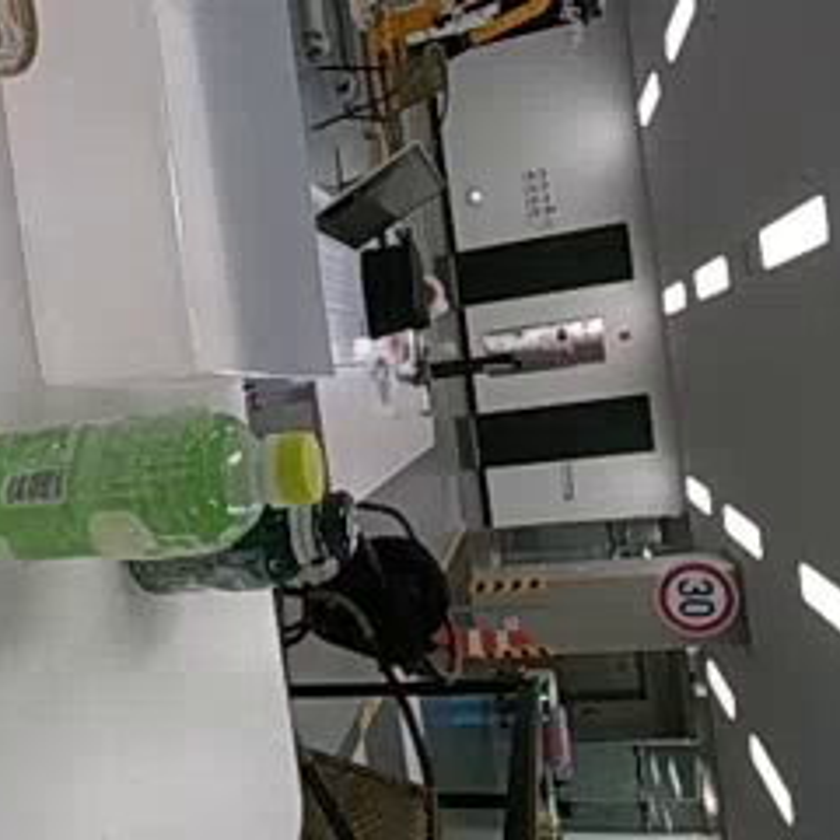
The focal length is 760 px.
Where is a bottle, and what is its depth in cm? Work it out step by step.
Pixel: (138, 488)
Edge pixels: (135, 418), (148, 558)
Size in pixels = sqrt((148 - 135)^2 + (558 - 418)^2) = 141 px
Real size: about 5.8 cm
Depth = focal length * real size / size in pixels = 760 * 5.8 / 141 = 31.3 cm
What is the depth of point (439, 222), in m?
8.569
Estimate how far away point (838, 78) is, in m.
3.884
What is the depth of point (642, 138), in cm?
792.5
